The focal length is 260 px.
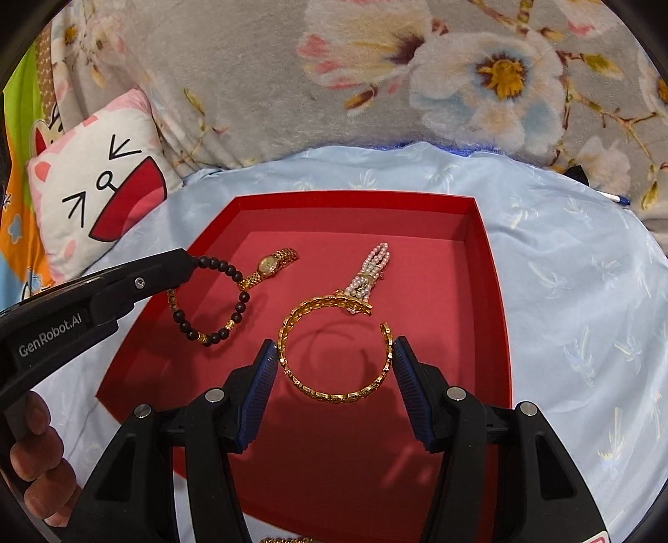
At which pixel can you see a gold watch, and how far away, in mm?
(269, 264), 227 mm

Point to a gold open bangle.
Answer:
(330,351)

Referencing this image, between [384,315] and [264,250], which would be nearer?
[384,315]

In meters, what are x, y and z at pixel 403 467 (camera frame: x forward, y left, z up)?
(0.114, -0.038, -0.104)

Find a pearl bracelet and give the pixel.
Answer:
(370, 276)

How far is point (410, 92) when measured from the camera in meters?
0.26

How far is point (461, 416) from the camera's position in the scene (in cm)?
6.4

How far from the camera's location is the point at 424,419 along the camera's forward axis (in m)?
0.07

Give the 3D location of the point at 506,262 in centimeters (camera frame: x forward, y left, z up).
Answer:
(19.5, -15.2, 1.7)

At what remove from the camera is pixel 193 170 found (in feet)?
1.57

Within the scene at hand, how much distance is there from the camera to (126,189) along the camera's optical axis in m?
0.34

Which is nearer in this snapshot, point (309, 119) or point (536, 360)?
point (536, 360)

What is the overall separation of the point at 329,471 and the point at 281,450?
3.2 cm

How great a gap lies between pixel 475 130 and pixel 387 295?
27.6cm

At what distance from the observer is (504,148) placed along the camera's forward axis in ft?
0.90

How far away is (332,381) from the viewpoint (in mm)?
157

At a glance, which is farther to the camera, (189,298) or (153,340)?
(189,298)

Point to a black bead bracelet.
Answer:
(217, 301)

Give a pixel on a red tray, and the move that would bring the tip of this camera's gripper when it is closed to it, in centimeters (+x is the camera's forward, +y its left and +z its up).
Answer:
(493, 272), offset (0.6, -9.4, 4.2)

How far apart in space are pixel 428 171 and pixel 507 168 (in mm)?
107

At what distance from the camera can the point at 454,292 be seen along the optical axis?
188mm

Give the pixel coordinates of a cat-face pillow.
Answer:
(96, 192)

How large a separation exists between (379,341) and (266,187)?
0.858 ft
